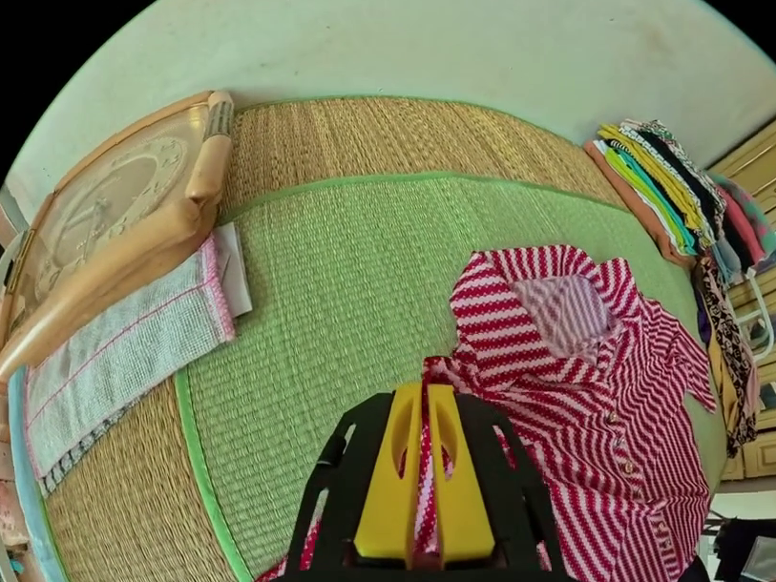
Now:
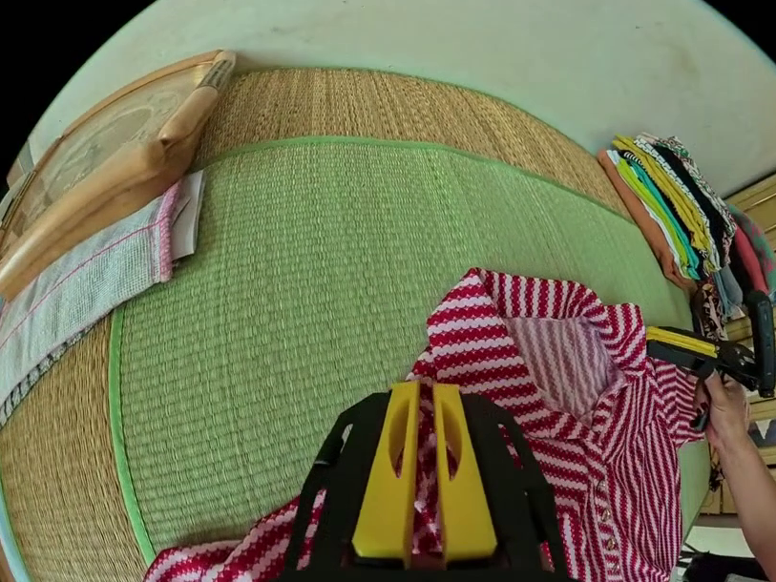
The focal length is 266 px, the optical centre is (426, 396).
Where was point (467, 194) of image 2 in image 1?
[481, 220]
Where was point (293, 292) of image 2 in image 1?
[354, 338]
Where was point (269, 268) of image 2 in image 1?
[327, 317]
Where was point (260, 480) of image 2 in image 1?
hidden
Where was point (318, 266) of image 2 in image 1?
[370, 311]
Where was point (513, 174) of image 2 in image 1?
[516, 188]
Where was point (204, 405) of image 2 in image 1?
[293, 448]
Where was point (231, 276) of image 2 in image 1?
[293, 328]
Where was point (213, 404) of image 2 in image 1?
[301, 446]
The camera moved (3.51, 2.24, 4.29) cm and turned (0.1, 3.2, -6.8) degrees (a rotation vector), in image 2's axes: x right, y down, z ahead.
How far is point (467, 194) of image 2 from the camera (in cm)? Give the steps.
In image 1: (481, 220)
Lens distortion: too large to triangulate
Depth: about 27.6 cm
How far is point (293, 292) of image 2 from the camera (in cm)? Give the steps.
In image 1: (354, 338)
Lens distortion: too large to triangulate
Depth: about 19.1 cm
